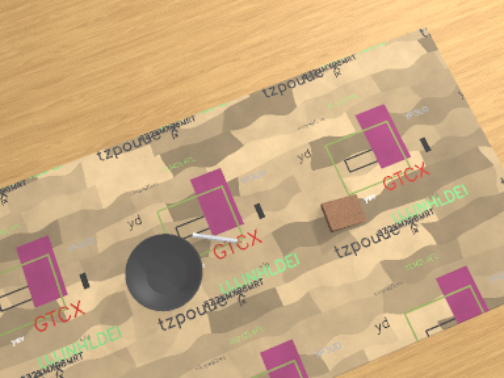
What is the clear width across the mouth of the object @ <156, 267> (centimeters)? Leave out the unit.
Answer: 14.4
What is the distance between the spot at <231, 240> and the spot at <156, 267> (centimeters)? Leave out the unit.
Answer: 15.6
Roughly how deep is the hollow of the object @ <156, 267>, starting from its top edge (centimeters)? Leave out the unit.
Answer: 3.1
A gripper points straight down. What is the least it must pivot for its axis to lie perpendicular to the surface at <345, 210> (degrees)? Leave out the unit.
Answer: 15
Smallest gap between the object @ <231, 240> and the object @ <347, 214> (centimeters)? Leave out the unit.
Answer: 16.9
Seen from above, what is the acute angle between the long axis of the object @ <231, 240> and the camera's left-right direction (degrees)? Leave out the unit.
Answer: 8
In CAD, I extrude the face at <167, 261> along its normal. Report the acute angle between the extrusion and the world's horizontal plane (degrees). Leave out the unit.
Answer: 90
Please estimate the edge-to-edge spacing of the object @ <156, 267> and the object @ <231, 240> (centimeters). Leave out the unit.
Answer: 3.0
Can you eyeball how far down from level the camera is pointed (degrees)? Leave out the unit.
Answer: 73
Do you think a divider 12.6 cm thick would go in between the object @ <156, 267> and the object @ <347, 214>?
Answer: yep
